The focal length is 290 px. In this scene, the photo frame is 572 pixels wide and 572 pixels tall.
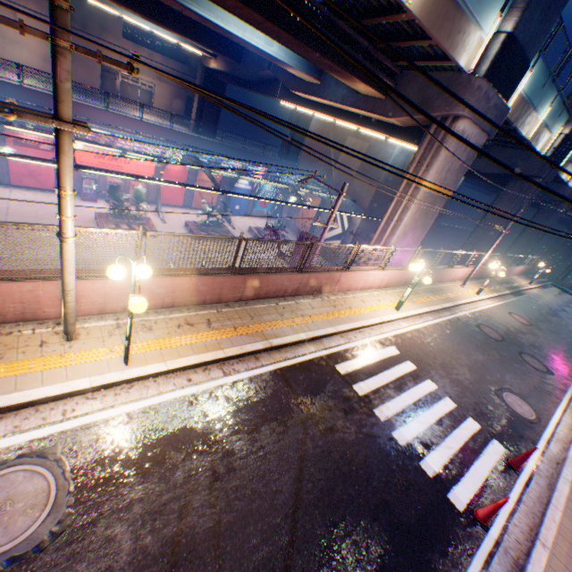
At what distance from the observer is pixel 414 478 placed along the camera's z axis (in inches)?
244

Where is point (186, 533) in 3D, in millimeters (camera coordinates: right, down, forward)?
(-1459, 3618, 4188)

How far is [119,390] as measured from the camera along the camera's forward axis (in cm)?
561

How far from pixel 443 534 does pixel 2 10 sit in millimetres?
52097

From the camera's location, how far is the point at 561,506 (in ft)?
21.8

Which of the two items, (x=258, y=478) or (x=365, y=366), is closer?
(x=258, y=478)

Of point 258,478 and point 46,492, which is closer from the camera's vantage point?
point 46,492

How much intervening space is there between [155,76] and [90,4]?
8.67 meters

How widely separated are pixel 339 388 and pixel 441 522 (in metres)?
3.25

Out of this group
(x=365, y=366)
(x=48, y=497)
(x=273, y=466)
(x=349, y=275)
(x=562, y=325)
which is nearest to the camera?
(x=48, y=497)

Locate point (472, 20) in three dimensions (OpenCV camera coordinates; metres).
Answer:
(6.86, -9.79, 10.53)

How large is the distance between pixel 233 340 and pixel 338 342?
364 cm

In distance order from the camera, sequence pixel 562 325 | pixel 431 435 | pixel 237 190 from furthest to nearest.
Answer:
pixel 237 190, pixel 562 325, pixel 431 435

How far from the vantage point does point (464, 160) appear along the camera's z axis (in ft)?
47.2

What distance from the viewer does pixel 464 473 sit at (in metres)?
6.77

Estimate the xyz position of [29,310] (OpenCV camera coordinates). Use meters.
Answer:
(-5.21, 0.50, 5.80)

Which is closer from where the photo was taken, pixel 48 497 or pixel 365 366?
pixel 48 497

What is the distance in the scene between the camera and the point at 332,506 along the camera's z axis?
517 cm

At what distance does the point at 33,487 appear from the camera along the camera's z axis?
404 cm

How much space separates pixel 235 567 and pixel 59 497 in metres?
2.68

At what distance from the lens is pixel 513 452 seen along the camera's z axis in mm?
7910

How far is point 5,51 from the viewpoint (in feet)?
101

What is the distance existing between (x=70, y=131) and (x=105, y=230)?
6.51ft
